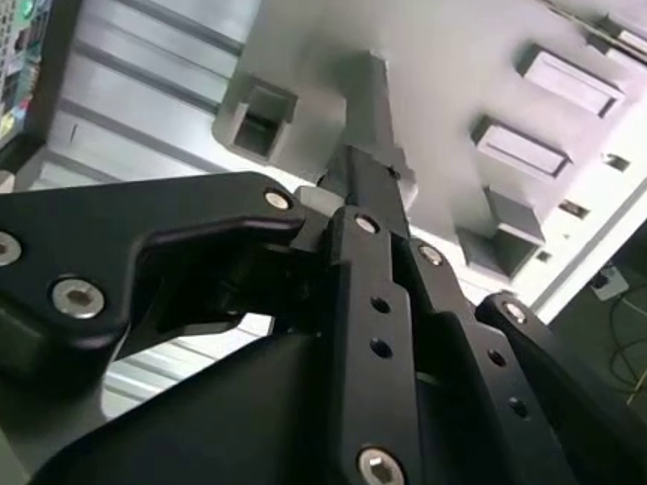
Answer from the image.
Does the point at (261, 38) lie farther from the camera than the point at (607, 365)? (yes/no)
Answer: no
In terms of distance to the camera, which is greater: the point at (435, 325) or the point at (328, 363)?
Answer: point at (435, 325)
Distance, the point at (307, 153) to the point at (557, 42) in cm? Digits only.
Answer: 15.5
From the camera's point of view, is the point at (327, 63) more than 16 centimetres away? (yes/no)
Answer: yes
